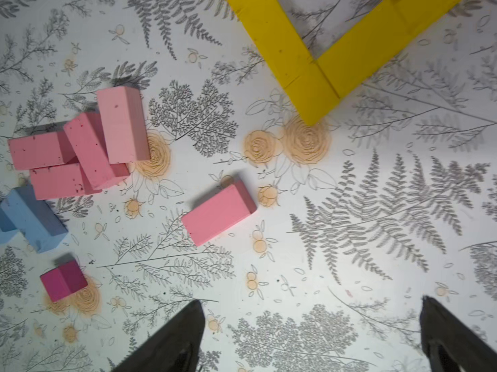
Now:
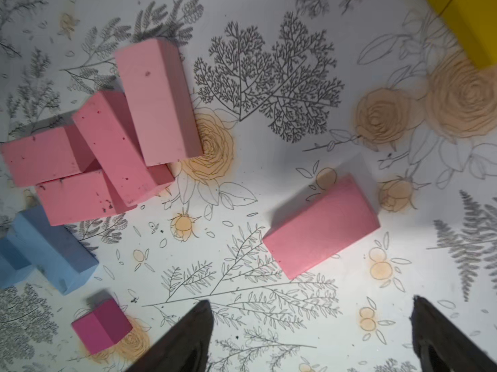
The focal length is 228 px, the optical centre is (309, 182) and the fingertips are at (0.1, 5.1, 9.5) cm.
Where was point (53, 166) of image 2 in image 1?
[44, 157]
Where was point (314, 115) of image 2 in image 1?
[221, 141]
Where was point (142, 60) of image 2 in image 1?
[114, 97]
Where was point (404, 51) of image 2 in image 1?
[271, 110]
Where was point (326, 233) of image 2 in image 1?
[219, 216]
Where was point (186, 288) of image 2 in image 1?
[131, 254]
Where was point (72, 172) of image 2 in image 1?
[58, 163]
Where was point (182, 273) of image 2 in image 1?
[129, 242]
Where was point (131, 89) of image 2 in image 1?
[104, 114]
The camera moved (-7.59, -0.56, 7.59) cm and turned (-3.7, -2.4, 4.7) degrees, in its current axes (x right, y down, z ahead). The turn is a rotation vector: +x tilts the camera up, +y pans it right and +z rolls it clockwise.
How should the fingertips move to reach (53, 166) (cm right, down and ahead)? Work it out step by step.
Same point in image 1: (44, 157)
Lens distortion: small
Corrected for the turn = (44, 157) rotated by (3.7, 2.4, -4.7) degrees = (62, 164)
Parallax in x = 62 − 53 = 9 px, too small to triangulate
Estimated depth ≈ 14.9 cm
Right of the camera ≈ -16.9 cm
Down from the camera ≈ -1.0 cm
From the fingertips = (right, down, depth) − fingertips = (-16.9, -1.0, 14.9) − (0.1, 5.1, 9.5) = (-17.0, -6.1, 5.4) cm
If I closed now, would that point be between the fingertips? no
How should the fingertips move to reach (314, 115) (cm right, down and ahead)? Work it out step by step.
Same point in image 1: (221, 141)
Lens distortion: small
Corrected for the turn = (221, 141) rotated by (3.7, 2.4, -4.7) degrees = (227, 133)
Parallax in x = 227 − 314 = -87 px
Pixels from centre = 227 − 309 = -82 px
Depth = (focal length × move right − pixels from centre × move ahead) ÷ parallax = (228 × (-7.59) − (-82) × 7.59) ÷ (-87) = (-1730.52 − (-622.38)) ÷ (-87) = -1108.14 ÷ (-87) = 12.7 cm
Right of the camera ≈ 0.3 cm
Down from the camera ≈ -3.5 cm
From the fingertips = (right, down, depth) − fingertips = (0.3, -3.5, 12.7) − (0.1, 5.1, 9.5) = (0.2, -8.6, 3.2) cm
If I closed now, would that point be between the fingertips? no
